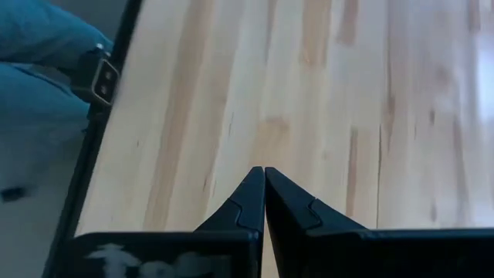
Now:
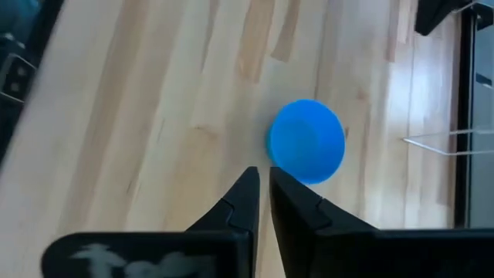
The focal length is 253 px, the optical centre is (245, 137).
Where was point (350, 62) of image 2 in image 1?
[426, 39]
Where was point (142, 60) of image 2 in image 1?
[209, 59]
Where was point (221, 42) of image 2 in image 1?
[282, 34]
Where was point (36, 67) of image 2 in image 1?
[119, 72]
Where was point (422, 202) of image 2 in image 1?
out of view
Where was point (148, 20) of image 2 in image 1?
[212, 21]
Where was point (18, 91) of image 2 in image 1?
[106, 94]
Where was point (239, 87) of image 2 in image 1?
[306, 77]
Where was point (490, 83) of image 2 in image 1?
out of view
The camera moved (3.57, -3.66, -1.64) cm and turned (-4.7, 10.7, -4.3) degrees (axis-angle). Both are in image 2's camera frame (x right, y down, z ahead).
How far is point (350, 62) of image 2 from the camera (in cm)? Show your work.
Same point in image 1: (426, 39)
Lens distortion: small
Corrected for the turn = (426, 39) rotated by (4.7, -10.7, 4.3) degrees = (373, 38)
Parallax in y = 38 − 62 = -24 px
Pixels from centre = 38 − 137 = -99 px
Depth = (focal length × move down − pixels from centre × move ahead) / parallax = (253 × (-3.66) − (-99) × (-1.64)) / (-24) = (-925.98 − 162.36) / (-24) = -1088.34 / (-24) = 45.3 cm
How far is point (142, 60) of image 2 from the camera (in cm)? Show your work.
Same point in image 1: (209, 59)
Lens distortion: small
Corrected for the turn = (209, 59) rotated by (4.7, -10.7, 4.3) degrees = (164, 27)
Parallax in y = 27 − 60 = -33 px
Pixels from centre = 27 − 137 = -110 px
Depth = (focal length × move down − pixels from centre × move ahead) / parallax = (253 × (-3.66) − (-110) × (-1.64)) / (-33) = (-925.98 − 180.4) / (-33) = -1106.38 / (-33) = 33.5 cm
